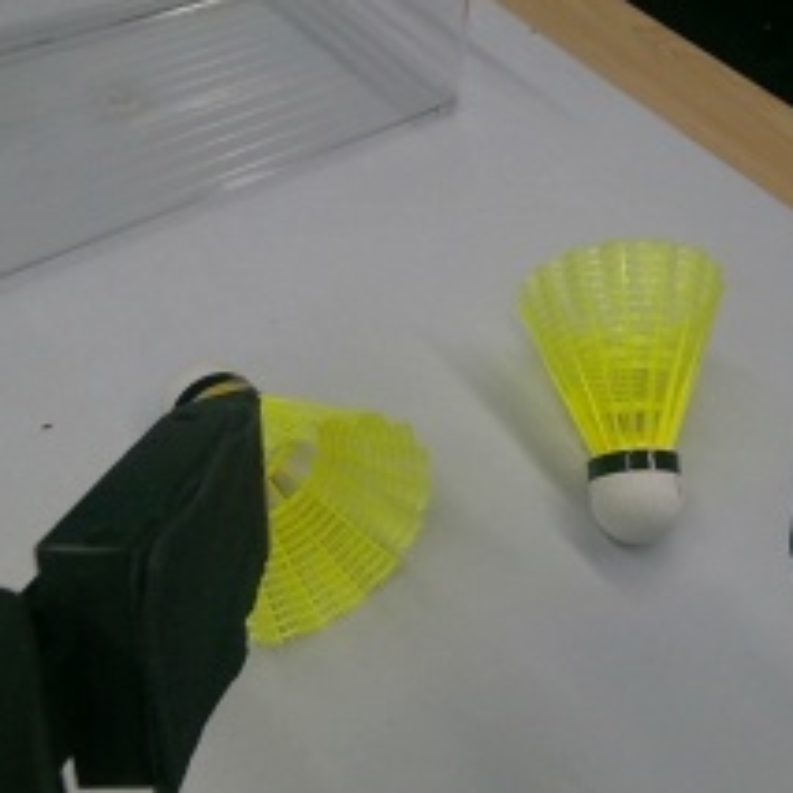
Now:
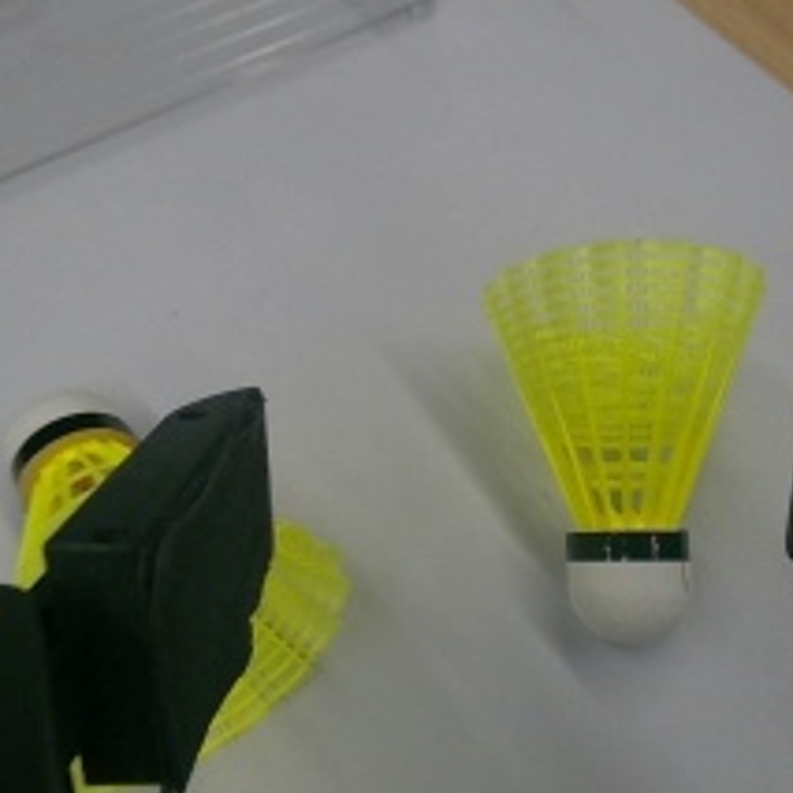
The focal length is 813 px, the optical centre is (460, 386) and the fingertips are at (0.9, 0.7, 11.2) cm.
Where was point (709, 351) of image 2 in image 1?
[686, 321]
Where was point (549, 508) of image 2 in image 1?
[570, 455]
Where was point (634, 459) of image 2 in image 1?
[637, 399]
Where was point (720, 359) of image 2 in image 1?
[695, 327]
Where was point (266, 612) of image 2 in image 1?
[358, 521]
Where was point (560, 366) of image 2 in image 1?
[579, 334]
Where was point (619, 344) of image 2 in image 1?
[622, 314]
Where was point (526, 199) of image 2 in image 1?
[536, 242]
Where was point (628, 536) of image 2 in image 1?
[632, 453]
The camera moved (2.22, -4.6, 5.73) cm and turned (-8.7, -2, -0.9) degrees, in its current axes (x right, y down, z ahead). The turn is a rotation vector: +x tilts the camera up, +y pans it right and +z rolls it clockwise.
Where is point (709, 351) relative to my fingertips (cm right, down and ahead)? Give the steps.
Match in image 1: (686, 321)
Lens distortion: small
With the camera's turn undone = (686, 321) rotated by (8.7, 2, 0.9) degrees = (725, 197)
Shift in y = 197 - 351 = -154 px
Pixels from centre = 197 - 386 = -189 px
Depth = (focal length × move down - pixels from centre × move ahead) / shift = (813 × (-4.6) - (-189) × 5.73) / (-154) = (-3739.8 - (-1082.97)) / (-154) = -2656.83 / (-154) = 17.3 cm
Right of the camera = (x - centre x) × depth / focal length = (709 - 460) × 17.3 / 813 = 5.3 cm
Down from the camera = (y - centre y) × depth / focal length = (351 - 386) × 17.3 / 813 = -0.7 cm
From the fingertips = (right, down, depth) - fingertips = (5.3, -0.7, 17.3) - (0.9, 0.7, 11.2) = (4.4, -1.4, 6.1) cm
Is that point where the fingertips would close? no
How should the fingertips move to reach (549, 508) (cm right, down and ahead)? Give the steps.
Match in image 1: (570, 455)
Lens distortion: small
With the camera's turn undone = (570, 455) rotated by (8.7, 2, 0.9) degrees = (599, 333)
Shift in y = 333 - 508 = -175 px
Pixels from centre = 333 - 386 = -53 px
Depth = (focal length × move down - pixels from centre × move ahead) / shift = (813 × (-4.6) - (-53) × 5.73) / (-175) = (-3739.8 - (-303.69)) / (-175) = -3436.11 / (-175) = 19.6 cm
Right of the camera = (x - centre x) × depth / focal length = (549 - 460) × 19.6 / 813 = 2.1 cm
Down from the camera = (y - centre y) × depth / focal length = (508 - 386) × 19.6 / 813 = 2.9 cm
From the fingertips = (right, down, depth) - fingertips = (2.1, 2.9, 19.6) - (0.9, 0.7, 11.2) = (1.2, 2.2, 8.4) cm
Is that point where the fingertips would close? no
